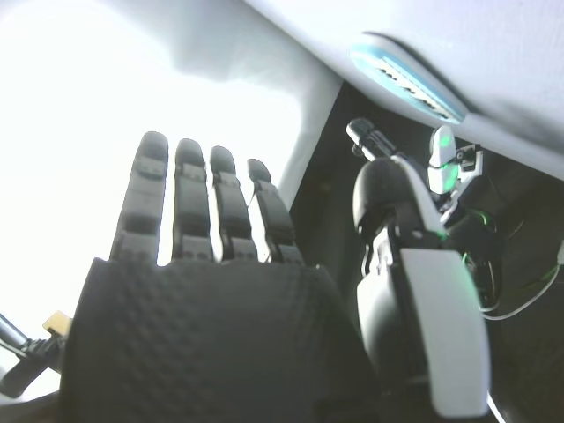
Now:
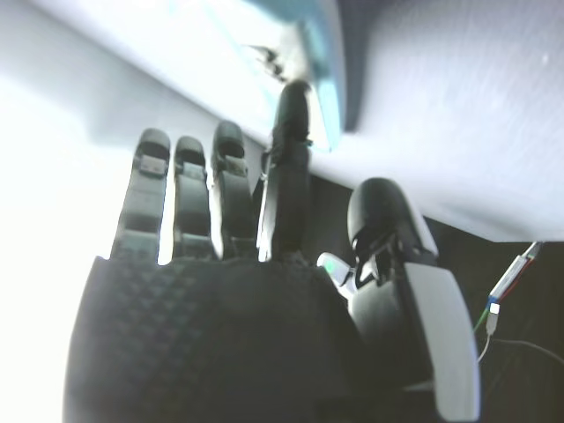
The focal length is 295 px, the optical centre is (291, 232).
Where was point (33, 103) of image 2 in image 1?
[127, 30]
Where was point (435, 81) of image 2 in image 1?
out of view
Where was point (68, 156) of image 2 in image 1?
[156, 83]
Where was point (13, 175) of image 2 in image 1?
[112, 100]
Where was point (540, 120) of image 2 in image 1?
out of view
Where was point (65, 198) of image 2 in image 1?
[154, 124]
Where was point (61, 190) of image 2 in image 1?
[151, 116]
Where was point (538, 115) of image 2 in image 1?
out of view
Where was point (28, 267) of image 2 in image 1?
[126, 184]
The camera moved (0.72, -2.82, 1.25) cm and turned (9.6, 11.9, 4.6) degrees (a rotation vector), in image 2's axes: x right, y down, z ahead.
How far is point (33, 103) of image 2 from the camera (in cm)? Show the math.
Same point in image 1: (127, 30)
Lens distortion: too large to triangulate
Depth by eye: about 40.2 cm
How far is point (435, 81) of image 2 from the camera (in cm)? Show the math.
Same point in image 1: out of view, so can't triangulate
Depth by eye: about 13.6 cm
